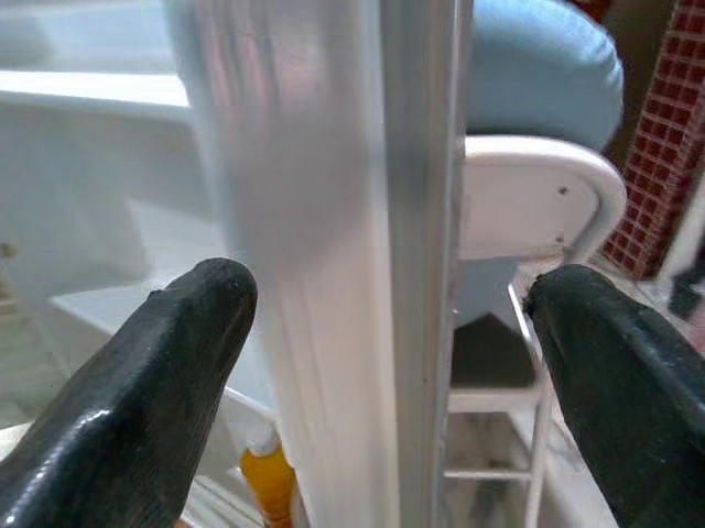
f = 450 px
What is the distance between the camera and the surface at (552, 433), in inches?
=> 39.8 in
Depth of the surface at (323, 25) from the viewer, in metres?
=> 0.153 m
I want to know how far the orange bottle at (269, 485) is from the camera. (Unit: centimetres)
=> 44.7 cm
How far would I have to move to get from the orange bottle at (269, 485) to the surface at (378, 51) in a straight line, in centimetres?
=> 42.9 cm
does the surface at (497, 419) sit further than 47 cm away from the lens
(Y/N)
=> Y
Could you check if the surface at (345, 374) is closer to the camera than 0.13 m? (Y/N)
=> N
